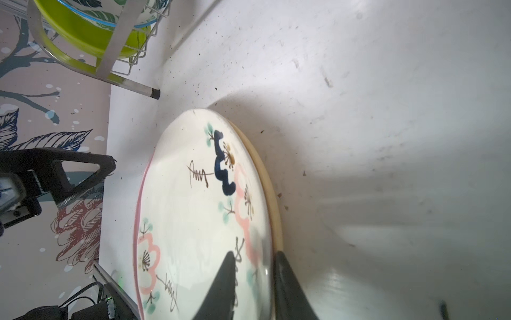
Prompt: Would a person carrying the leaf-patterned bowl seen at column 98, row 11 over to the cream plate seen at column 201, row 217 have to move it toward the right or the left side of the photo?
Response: right

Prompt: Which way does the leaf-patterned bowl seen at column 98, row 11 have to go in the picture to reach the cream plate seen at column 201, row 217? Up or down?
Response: down

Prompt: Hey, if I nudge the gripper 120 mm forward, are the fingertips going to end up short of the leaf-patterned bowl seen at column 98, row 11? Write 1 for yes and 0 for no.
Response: 1

